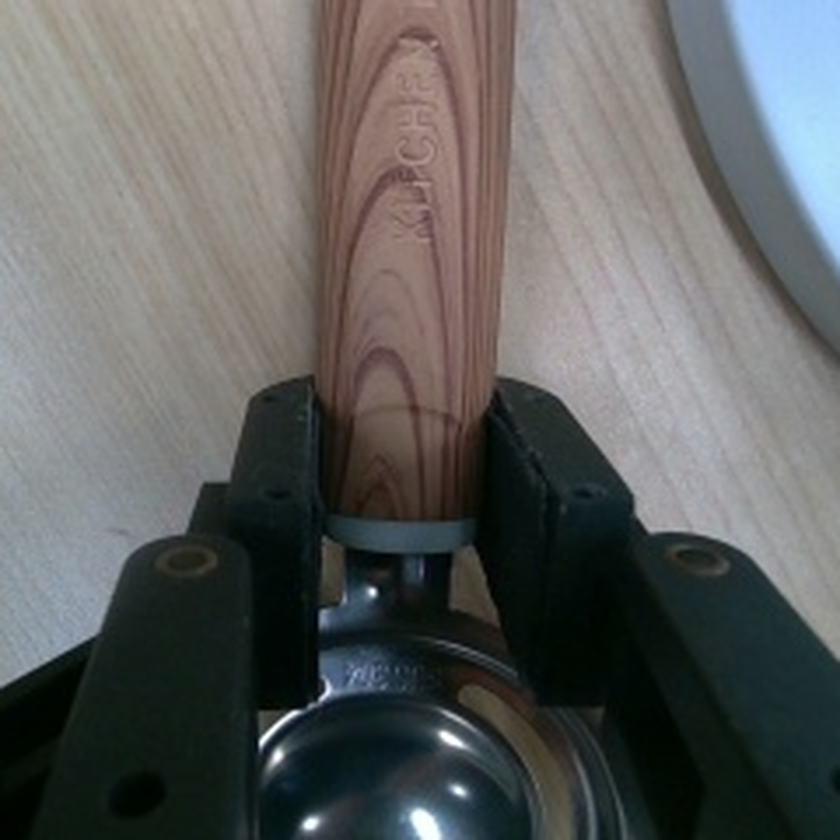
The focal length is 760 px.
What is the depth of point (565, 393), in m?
0.11
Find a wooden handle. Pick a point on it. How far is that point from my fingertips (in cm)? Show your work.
Where the fingertips would meet: at (414, 477), depth ≈ 11.2 cm
Wooden handle: at (414, 54), depth ≈ 7.6 cm
Forward = object depth - fingertip depth = 7.6 - 11.2 = -3.6 cm
Right of the fingertips ≈ -0.3 cm
Down from the fingertips ≈ -4.5 cm
Distance = √(forward² + right² + down²) = √((-3.6)² + (-0.3)² + (-4.5)²) = 5.8 cm
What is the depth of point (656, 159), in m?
0.10
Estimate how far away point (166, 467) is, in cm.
10.9
